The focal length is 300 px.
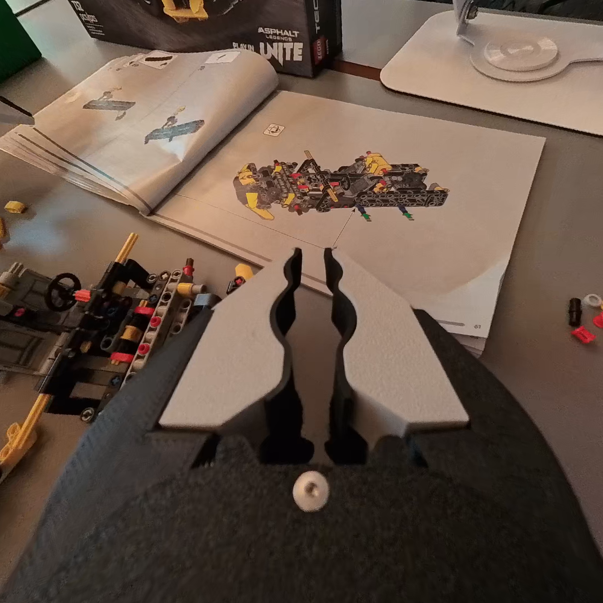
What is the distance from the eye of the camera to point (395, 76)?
285 mm

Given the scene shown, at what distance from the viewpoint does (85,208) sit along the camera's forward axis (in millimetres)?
275

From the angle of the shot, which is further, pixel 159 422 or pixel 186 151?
pixel 186 151

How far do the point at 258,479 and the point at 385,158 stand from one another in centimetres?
25.0

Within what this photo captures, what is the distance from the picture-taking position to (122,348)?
0.584 ft

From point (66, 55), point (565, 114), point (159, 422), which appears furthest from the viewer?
point (66, 55)

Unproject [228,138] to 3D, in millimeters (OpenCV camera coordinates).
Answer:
(-68, -155, 281)

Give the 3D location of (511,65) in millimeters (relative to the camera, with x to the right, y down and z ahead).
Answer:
(192, -217, 254)

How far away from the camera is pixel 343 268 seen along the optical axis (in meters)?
0.114

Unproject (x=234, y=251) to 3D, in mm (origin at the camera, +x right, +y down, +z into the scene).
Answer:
(-49, -37, 223)

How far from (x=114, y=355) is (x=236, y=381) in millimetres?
130

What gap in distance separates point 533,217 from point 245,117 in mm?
265

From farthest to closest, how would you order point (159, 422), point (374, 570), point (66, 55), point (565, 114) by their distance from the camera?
1. point (66, 55)
2. point (565, 114)
3. point (159, 422)
4. point (374, 570)

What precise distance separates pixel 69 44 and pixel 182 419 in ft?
2.110

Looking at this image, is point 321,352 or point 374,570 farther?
point 321,352

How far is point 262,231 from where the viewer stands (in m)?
0.227

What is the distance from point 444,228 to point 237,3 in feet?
1.001

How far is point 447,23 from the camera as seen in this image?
31.3 cm

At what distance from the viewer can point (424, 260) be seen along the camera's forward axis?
0.194 m

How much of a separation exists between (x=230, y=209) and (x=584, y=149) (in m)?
0.277

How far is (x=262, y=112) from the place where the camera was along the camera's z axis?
291mm

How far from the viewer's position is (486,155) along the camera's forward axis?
0.735 ft

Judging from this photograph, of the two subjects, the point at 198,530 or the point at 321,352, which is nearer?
the point at 198,530
